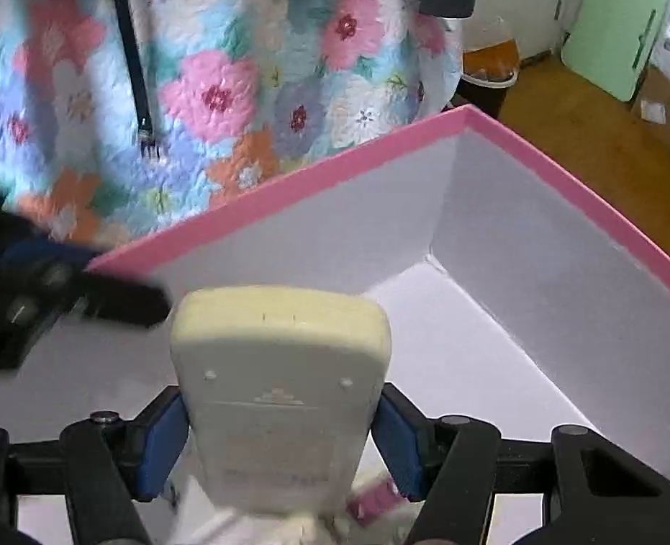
**Question:** How far is the point at (260,40) from me, looking through this camera? Answer in a sentence.
**Answer:** The estimated depth of the point at (260,40) from the camera is 793 millimetres.

**Question:** Tell me how far into the scene the point at (409,322) sits, measured from the camera. Answer in a sentence.
**Answer:** By my estimate, the point at (409,322) is 303 millimetres from the camera.

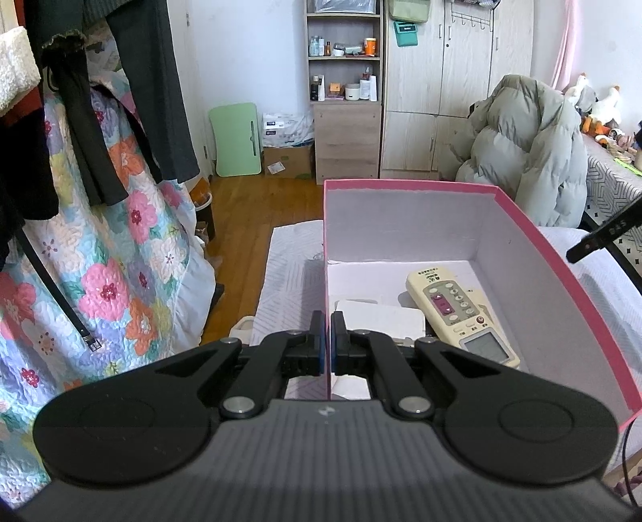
**Question:** How far is the point at (553,184) from me, looking through this camera? Answer in a sentence.
**Answer:** The estimated depth of the point at (553,184) from the camera is 705 millimetres.

**Question:** Tell me how far into the scene the point at (234,332) sits, measured from the camera. Answer in a sentence.
**Answer:** By my estimate, the point at (234,332) is 1120 millimetres from the camera.

